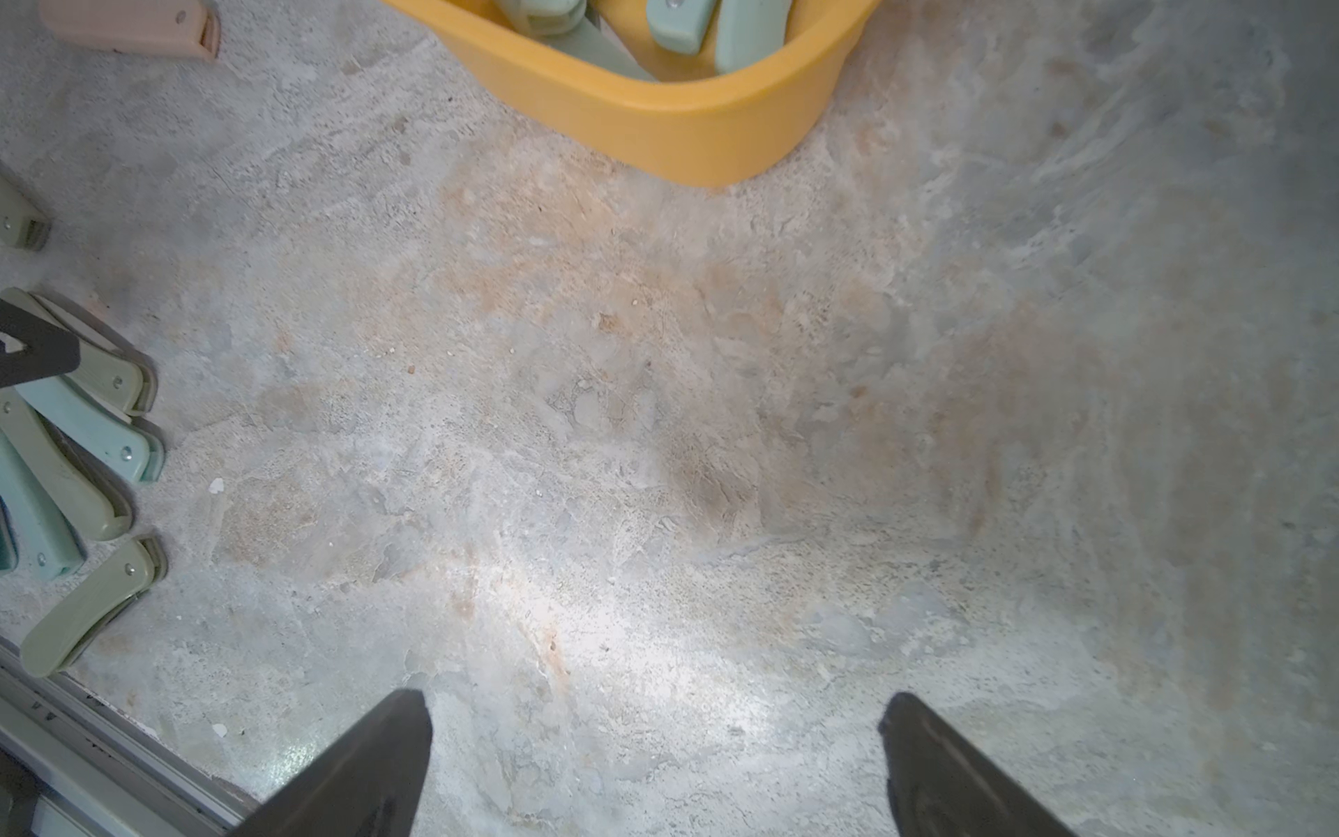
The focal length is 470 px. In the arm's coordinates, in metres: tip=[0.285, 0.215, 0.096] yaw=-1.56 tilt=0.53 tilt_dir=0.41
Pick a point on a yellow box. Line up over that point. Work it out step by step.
Yellow box: at (699, 129)
Spot straight below the gripper: (701, 589)
Gap right in the image ≈ 0.005 m
Gap up in the image ≈ 0.125 m
Image right, in the arm's axes = (cos(yaw), sin(yaw)) = (cos(-1.56), sin(-1.56)) = (0.011, -1.000)
Image up, in the arm's axes = (-sin(yaw), cos(yaw)) = (1.000, 0.011)
Move = gap right * image right + gap up * image up = 0.005 * (0.011, -1.000) + 0.125 * (1.000, 0.011) = (0.125, -0.004) m
Target = tip + move = (0.285, 0.215) + (0.125, -0.004) = (0.410, 0.211) m
Distance to move = sqrt(0.125^2 + (-0.004)^2) = 0.125 m
Already lined up (within 0.02 m)? 0.125 >= 0.02, so no
